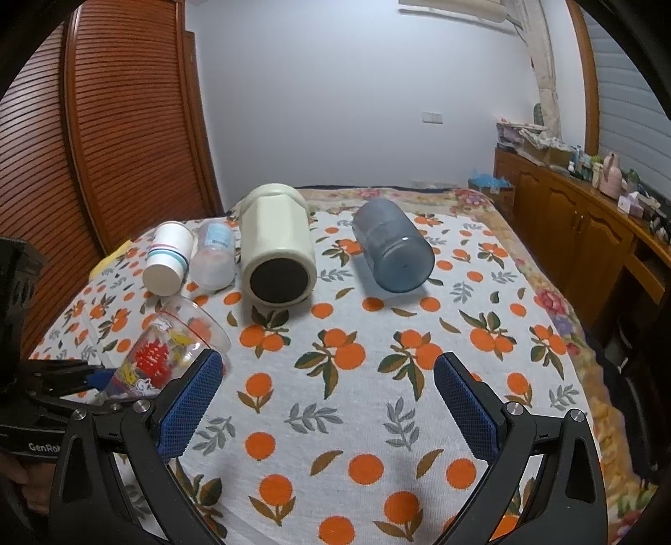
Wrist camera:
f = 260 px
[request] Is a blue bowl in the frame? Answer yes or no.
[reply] no
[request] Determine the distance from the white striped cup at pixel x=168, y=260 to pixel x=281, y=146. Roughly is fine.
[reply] ~206 cm
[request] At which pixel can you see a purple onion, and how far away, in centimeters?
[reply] I don't see a purple onion.
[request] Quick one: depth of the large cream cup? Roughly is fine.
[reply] ~21 cm
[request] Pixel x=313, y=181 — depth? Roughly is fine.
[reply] ~214 cm
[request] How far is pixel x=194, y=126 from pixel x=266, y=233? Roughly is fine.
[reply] ~130 cm
